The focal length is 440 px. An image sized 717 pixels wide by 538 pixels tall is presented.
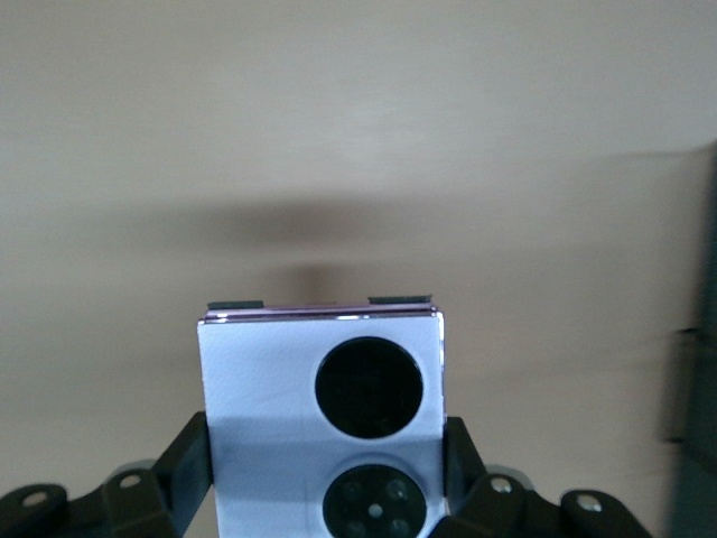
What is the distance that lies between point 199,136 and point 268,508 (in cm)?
21.7

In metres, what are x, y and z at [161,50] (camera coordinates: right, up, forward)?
(-0.120, 0.132, 0.257)

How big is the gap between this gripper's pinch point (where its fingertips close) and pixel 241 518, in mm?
42

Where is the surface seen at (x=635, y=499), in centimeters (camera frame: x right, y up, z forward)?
(22.1, -18.4, 34.5)

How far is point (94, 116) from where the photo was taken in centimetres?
26.3

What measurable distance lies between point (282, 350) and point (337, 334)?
0.058 feet

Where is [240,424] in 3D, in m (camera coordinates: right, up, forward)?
(-0.039, -0.049, 0.139)

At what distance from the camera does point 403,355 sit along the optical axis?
0.133 m

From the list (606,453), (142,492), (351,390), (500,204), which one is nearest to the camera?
(142,492)

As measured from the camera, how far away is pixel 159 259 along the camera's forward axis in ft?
0.928

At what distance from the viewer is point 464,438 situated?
133mm

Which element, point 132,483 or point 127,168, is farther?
point 127,168

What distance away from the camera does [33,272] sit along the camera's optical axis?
279mm

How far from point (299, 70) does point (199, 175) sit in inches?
3.55

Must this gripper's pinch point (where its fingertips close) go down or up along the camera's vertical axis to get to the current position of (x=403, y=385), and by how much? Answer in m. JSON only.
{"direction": "up", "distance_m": 0.024}

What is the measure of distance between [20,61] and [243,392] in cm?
25.8

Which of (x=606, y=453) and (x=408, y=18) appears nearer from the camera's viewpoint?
(x=408, y=18)

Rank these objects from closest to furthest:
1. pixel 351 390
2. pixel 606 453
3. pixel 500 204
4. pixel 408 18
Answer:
pixel 351 390
pixel 408 18
pixel 500 204
pixel 606 453

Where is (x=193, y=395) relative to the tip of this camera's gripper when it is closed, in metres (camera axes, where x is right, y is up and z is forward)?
(-0.107, -0.027, 0.138)

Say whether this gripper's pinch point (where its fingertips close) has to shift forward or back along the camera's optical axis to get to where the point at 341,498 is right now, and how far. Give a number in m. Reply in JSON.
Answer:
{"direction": "back", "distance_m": 0.027}

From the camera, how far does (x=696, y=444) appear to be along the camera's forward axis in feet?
1.045

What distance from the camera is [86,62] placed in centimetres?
25.6

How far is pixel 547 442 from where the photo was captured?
0.329 m

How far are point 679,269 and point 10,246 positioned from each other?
453mm

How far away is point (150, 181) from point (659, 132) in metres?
0.333

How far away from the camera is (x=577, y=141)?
283 mm

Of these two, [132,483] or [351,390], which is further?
[351,390]
